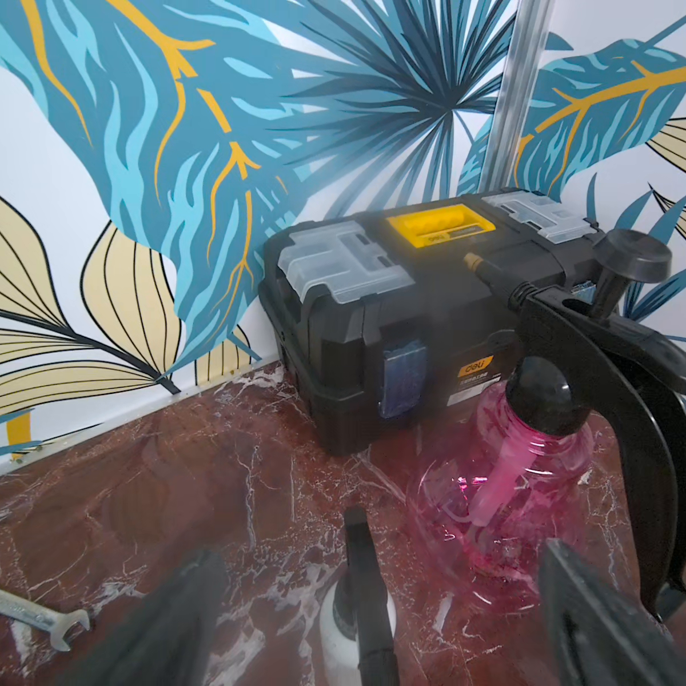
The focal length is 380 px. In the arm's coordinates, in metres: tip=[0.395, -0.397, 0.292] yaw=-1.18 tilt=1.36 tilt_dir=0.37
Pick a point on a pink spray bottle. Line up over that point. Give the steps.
Pink spray bottle: at (502, 476)
Spot straight below the gripper: (355, 669)
Error right in the picture ≈ 0.099 m
Error up in the picture ≈ 0.112 m
Picture right, in the arm's axes = (cos(yaw), sin(yaw)) = (cos(-1.18), sin(-1.18)) = (0.381, -0.925)
Picture up, in the arm's axes = (-sin(yaw), cos(yaw)) = (0.925, 0.381)
Move = error right × picture right + error up × picture up = 0.099 × (0.381, -0.925) + 0.112 × (0.925, 0.381) = (0.141, -0.049) m
Target = tip + move = (0.395, -0.397) + (0.141, -0.049) = (0.536, -0.446) m
Distance to move = √(0.141² + (-0.049)²) = 0.149 m
Lined up already (within 0.02 m)? 0.149 ≥ 0.02, so no
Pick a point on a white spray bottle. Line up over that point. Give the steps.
White spray bottle: at (357, 617)
Spot straight below the gripper: (355, 669)
Error right in the picture ≈ 0.000 m
Error up in the picture ≈ 0.018 m
Picture right, in the arm's axes = (cos(yaw), sin(yaw)) = (cos(-1.18), sin(-1.18)) = (0.381, -0.925)
Picture up, in the arm's axes = (-sin(yaw), cos(yaw)) = (0.925, 0.381)
Move = error right × picture right + error up × picture up = 0.000 × (0.381, -0.925) + 0.018 × (0.925, 0.381) = (0.017, 0.007) m
Target = tip + move = (0.395, -0.397) + (0.017, 0.007) = (0.412, -0.390) m
Distance to move = √(0.017² + 0.007²) = 0.018 m
Lined up already (within 0.02 m)? 0.018 < 0.02, so yes
